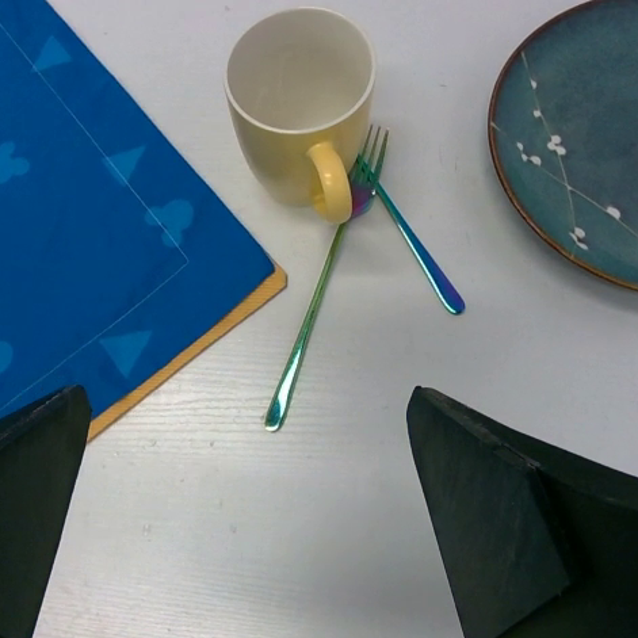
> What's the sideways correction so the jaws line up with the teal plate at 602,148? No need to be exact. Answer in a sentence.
Measured left/right from the fingertips, the teal plate at 602,148 sits 23 cm right.
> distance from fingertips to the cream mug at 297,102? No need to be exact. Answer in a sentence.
The separation between the fingertips and the cream mug at 297,102 measures 24 cm.
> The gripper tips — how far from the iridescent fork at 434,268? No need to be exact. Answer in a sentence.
Distance from the claw tips to the iridescent fork at 434,268 is estimated at 23 cm.
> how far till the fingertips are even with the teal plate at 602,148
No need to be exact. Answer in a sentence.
Along the gripper's pointing direction, the teal plate at 602,148 lies ahead of the fingertips by 23 cm.
